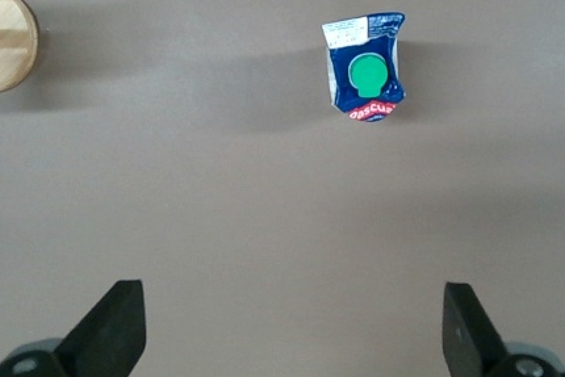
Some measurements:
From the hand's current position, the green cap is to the right.
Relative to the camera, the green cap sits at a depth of 41 cm.
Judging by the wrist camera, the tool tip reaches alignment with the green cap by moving up.
